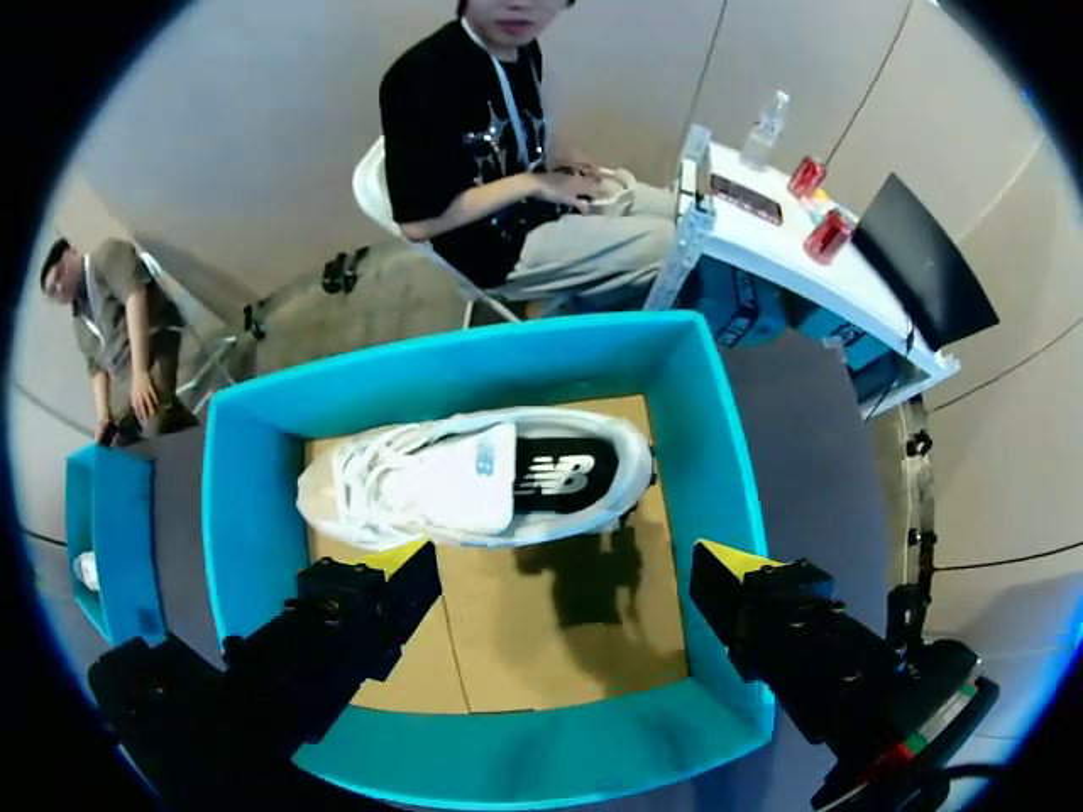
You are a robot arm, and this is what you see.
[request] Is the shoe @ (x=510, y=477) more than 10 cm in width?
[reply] No
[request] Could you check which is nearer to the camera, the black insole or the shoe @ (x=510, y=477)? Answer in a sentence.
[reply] The closer one is the shoe.
